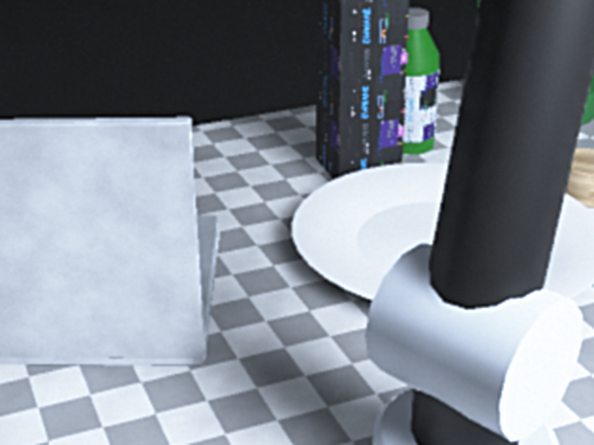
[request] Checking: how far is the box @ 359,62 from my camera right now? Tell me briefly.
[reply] Estimated at 95.1 centimetres.
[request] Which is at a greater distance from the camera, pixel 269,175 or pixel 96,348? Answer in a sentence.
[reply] Pixel 269,175, it's more distant.
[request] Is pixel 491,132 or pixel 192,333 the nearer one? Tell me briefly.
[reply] Pixel 491,132, it seems.
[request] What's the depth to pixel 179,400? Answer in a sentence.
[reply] The camera is 71.7 centimetres from pixel 179,400.
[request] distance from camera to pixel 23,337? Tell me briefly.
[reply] 73.3 centimetres or so.
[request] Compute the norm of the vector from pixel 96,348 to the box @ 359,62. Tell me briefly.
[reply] About 37.9 centimetres apart.
